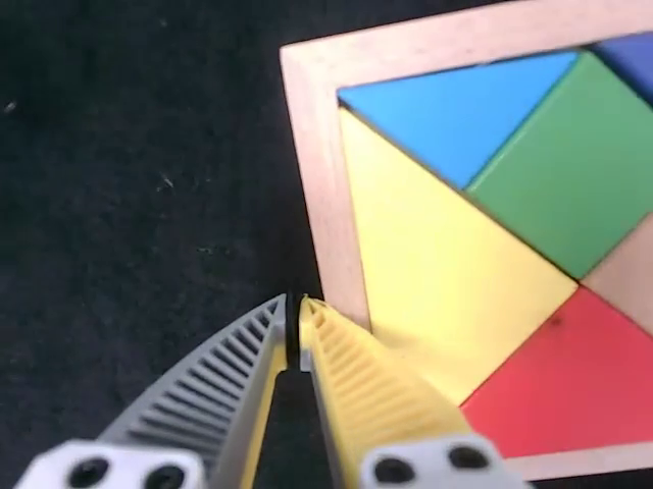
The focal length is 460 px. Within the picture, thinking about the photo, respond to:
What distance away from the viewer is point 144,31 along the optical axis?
0.097m

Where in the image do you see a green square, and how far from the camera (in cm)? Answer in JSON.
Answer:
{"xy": [570, 183], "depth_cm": 10.3}

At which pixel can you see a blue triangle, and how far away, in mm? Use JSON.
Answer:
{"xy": [460, 111], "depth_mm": 99}

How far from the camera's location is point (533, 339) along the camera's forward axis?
11.6 cm

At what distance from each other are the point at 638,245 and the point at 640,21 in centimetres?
4.8

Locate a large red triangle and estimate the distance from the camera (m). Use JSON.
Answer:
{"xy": [570, 392], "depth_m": 0.120}

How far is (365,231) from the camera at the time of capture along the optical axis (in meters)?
0.110

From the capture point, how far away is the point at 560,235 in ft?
0.353

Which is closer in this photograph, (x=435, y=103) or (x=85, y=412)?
(x=435, y=103)

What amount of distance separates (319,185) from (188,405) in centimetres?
5.4

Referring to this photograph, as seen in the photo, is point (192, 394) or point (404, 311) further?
point (404, 311)

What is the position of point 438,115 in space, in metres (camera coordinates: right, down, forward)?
(0.026, -0.026, 0.100)

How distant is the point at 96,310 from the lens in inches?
4.70

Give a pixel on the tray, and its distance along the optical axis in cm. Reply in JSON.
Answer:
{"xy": [321, 183], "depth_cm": 10.6}

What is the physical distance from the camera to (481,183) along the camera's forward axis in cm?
10.4

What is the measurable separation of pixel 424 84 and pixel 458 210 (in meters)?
0.029

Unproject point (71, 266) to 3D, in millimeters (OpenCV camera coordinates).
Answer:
(-60, 7, 115)

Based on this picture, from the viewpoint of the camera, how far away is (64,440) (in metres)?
0.133

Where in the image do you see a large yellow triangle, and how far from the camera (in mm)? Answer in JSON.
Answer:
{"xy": [439, 296], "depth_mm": 113}

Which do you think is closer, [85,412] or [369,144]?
[369,144]

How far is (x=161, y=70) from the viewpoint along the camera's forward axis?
100 mm

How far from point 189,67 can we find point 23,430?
112mm
